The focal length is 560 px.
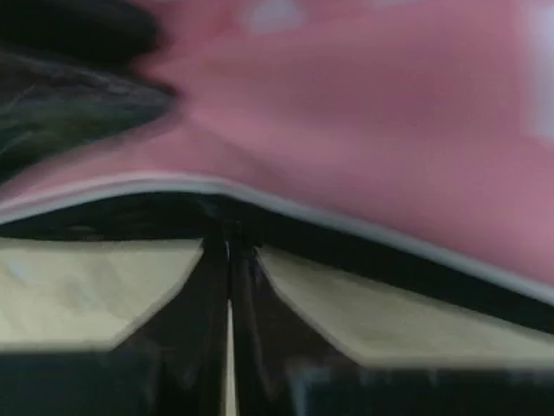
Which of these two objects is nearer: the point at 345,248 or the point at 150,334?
the point at 150,334

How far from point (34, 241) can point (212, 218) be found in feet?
0.24

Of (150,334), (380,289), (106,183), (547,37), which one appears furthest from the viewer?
(380,289)

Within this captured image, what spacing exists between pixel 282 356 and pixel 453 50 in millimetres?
71

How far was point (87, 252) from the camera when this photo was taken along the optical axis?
17.9 cm

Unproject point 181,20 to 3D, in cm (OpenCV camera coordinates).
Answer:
(-2.1, -4.1, 12.1)

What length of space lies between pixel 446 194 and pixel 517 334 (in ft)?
0.17

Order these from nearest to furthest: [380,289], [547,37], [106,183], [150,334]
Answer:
1. [150,334]
2. [547,37]
3. [106,183]
4. [380,289]

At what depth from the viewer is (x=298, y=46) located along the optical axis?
0.12 meters

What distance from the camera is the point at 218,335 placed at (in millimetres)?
85

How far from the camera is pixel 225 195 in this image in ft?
0.45

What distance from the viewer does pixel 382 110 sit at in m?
0.12

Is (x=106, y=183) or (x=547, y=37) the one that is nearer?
(x=547, y=37)

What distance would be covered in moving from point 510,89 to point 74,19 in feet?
0.28

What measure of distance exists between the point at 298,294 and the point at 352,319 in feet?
0.06

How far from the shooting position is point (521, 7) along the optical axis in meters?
0.11

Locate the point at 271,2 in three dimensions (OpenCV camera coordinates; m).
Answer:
(-0.001, -0.043, 0.115)

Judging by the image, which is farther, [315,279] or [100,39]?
[315,279]

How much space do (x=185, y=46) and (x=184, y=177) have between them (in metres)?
0.03

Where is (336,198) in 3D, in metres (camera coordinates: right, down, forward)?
(0.013, -0.002, 0.127)

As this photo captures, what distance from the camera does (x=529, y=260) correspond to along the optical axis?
0.12 m

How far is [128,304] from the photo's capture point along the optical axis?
182mm

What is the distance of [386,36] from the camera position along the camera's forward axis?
0.369 ft
